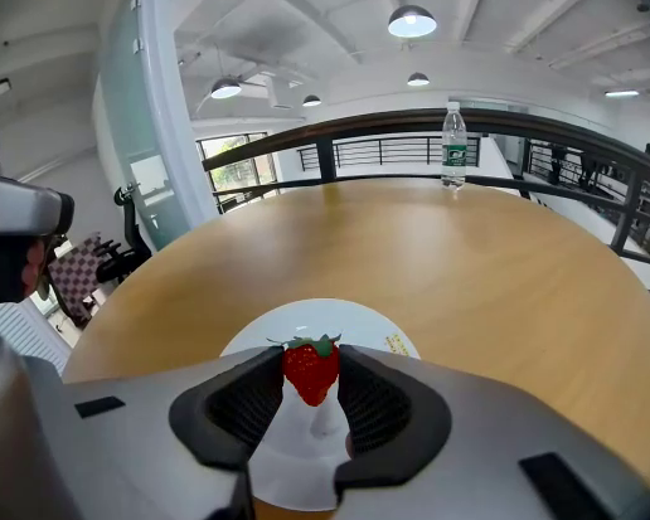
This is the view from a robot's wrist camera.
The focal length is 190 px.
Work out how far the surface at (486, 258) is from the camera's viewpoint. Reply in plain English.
The scene depth at the surface at (486, 258) is 0.205 m.
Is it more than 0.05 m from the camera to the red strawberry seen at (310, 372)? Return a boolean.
True
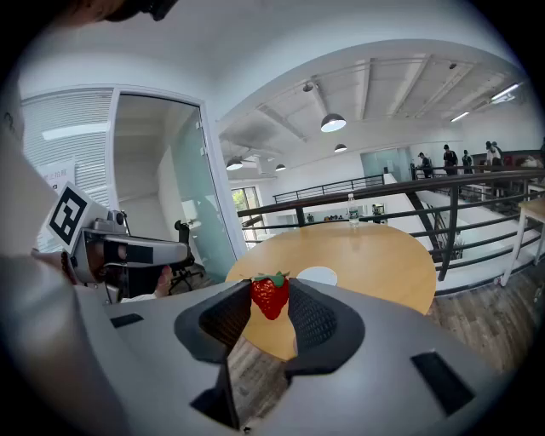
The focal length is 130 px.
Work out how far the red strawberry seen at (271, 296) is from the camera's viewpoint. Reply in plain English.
The scene depth at the red strawberry seen at (271, 296) is 0.097 m.
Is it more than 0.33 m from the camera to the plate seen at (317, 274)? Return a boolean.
True
